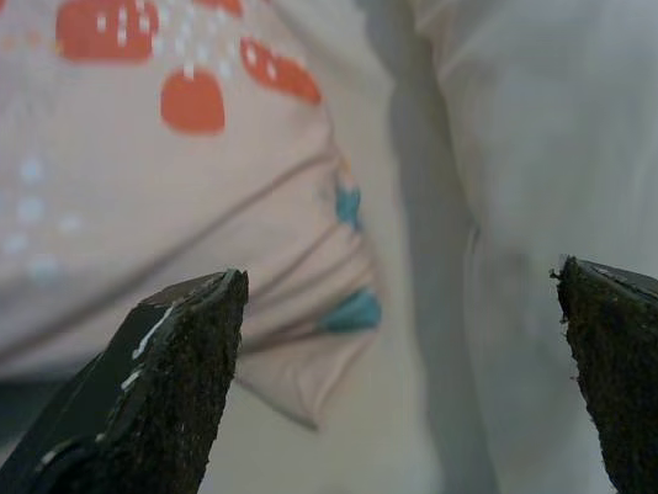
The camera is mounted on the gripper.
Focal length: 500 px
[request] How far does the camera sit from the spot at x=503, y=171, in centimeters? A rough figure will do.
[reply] It's about 23 cm away.
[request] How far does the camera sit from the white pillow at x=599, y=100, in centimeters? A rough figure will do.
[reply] It's about 19 cm away.
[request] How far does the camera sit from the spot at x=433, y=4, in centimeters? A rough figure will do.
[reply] It's about 35 cm away.
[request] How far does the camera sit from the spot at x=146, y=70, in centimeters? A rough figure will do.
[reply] It's about 33 cm away.
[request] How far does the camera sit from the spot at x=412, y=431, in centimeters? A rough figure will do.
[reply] It's about 28 cm away.
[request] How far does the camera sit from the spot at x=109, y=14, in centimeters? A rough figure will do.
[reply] It's about 36 cm away.
